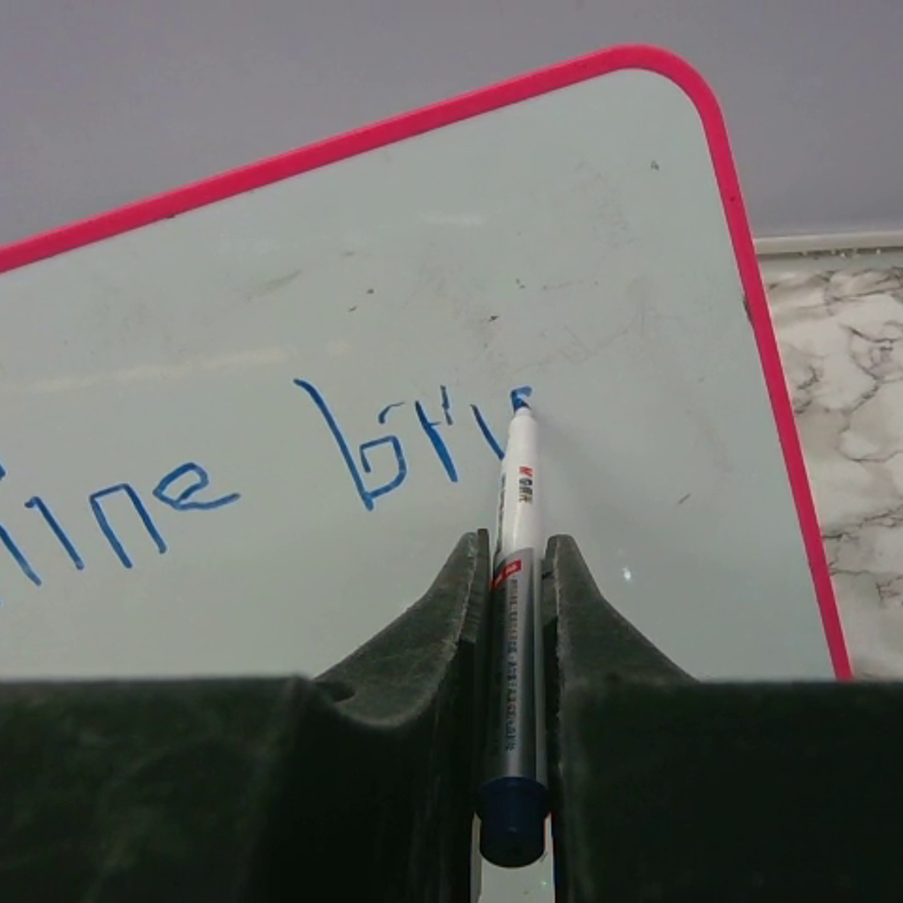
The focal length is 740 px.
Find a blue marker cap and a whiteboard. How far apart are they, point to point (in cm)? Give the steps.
Blue marker cap: at (510, 807), depth ≈ 8.8 cm
Whiteboard: at (232, 386), depth ≈ 19.3 cm
Difference in the image plane ≈ 10.0 cm
Depth difference = 19.3 - 8.8 = 10.5 cm
Distance = √(difference in the image plane² + depth difference²) = √(10.0² + 10.5²) = 14.5 cm
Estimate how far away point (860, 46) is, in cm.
40.9
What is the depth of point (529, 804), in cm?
8.8
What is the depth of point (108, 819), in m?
0.03
